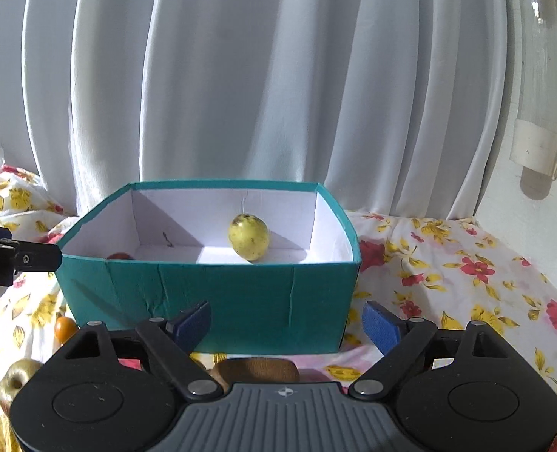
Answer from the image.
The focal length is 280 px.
Depth check: which is nearer the camera, the cloth at (470, 285) or point (94, 243)?
A) point (94, 243)
B) the cloth at (470, 285)
Answer: A) point (94, 243)
Looking from the camera, how much further away is point (70, 105) than point (466, 365)?
A) 58.4 centimeters
B) 21.9 centimeters
C) 35.8 centimeters
Answer: C) 35.8 centimeters
Could you work out the distance between the cloth at (470, 285) and point (236, 32)?
A) 54.3 centimeters
B) 33.4 centimeters
Answer: A) 54.3 centimeters
How far from the camera would you say point (236, 32) is?
A) 37.8 centimeters
B) 12.8 centimeters
C) 22.0 centimeters
Answer: A) 37.8 centimeters
What is the direct line distance between point (70, 105) and point (466, 365)?
A) 65.0 centimeters
B) 36.1 centimeters
C) 210.0 centimeters
D) 116.8 centimeters
Answer: A) 65.0 centimeters
depth of point (120, 100)
A) 59.8 centimeters
B) 40.3 centimeters
C) 132.2 centimeters
D) 88.9 centimeters
Answer: B) 40.3 centimeters
Find which of point (194, 267) and point (212, 85) lies farther from the camera.
A) point (194, 267)
B) point (212, 85)
Answer: B) point (212, 85)
